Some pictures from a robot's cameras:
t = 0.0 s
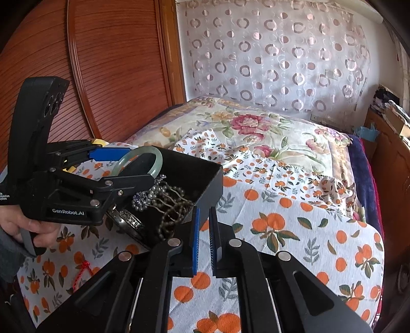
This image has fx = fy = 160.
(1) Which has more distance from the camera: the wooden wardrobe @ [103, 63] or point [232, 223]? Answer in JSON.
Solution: {"answer": "wooden wardrobe @ [103, 63]"}
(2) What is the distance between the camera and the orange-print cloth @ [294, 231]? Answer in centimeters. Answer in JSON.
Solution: {"answer_cm": 16.8}
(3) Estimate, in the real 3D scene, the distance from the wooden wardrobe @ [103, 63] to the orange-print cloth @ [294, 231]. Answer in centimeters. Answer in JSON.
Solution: {"answer_cm": 107.9}
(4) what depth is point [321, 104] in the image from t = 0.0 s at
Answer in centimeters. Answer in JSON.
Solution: {"answer_cm": 132.1}
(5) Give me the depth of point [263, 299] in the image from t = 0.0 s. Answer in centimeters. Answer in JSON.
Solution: {"answer_cm": 4.1}
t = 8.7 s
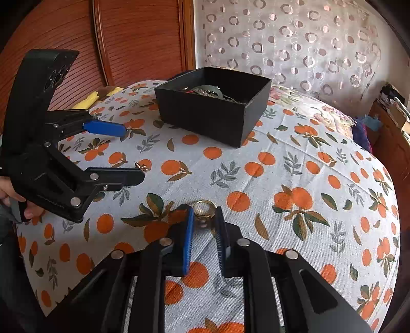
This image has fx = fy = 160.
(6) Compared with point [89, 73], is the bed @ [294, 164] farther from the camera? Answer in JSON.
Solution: {"answer": false}
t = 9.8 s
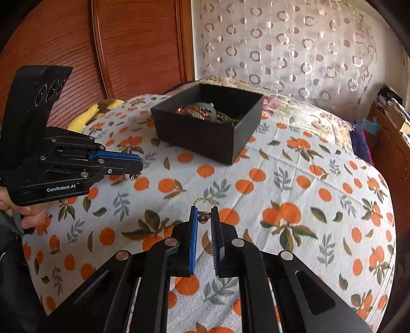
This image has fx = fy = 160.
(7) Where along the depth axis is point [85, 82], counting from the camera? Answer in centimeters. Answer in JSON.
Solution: {"answer_cm": 56.6}
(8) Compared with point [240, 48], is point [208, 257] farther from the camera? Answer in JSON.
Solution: {"answer": false}
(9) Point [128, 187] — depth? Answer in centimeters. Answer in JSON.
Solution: {"answer_cm": 17.8}
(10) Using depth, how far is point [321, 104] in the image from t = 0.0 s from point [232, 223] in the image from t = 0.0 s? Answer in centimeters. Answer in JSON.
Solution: {"answer_cm": 193.0}
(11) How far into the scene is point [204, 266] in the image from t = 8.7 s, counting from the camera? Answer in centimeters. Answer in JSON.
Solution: {"answer_cm": 10.3}
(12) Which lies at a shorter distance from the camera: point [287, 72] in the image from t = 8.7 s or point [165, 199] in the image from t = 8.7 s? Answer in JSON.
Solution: {"answer": "point [165, 199] in the image from t = 8.7 s"}
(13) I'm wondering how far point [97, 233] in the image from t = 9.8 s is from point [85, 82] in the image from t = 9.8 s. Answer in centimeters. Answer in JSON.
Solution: {"answer_cm": 88.3}
